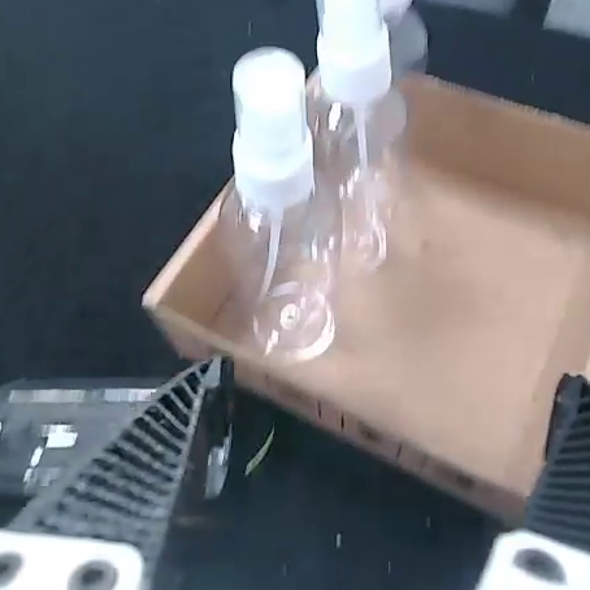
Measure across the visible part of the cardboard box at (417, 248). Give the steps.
Real size ≈ 15.8 cm
Endpoints: (327, 428), (494, 98)
Apparent size = √((494 - 327)² + (428 - 98)²) = 370 px
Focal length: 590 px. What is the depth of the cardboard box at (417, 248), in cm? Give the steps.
Depth = focal length · real size / apparent size = 590 · 15.8 / 370 = 25.2 cm
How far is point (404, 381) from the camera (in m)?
0.248
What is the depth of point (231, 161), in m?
0.304
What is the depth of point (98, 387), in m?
0.221
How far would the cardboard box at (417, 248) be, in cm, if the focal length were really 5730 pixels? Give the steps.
Depth = focal length · real size / apparent size = 5730 · 15.8 / 370 = 244.7 cm
